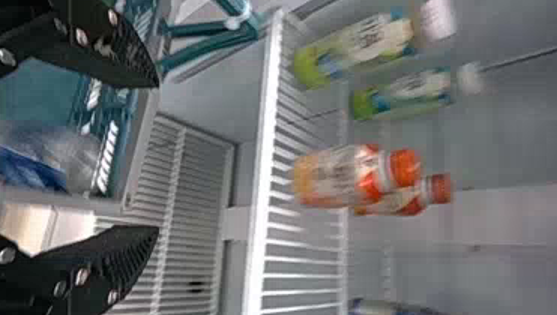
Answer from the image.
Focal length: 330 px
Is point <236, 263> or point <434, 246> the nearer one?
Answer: point <434, 246>
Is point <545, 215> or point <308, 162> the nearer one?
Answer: point <308, 162>
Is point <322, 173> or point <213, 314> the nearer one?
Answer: point <322, 173>
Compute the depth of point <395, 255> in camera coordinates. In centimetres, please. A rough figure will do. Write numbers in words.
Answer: fifty-seven centimetres
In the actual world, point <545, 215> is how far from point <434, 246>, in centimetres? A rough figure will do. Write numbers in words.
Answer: fifteen centimetres
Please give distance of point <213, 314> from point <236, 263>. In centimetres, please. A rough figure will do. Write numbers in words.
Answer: thirteen centimetres
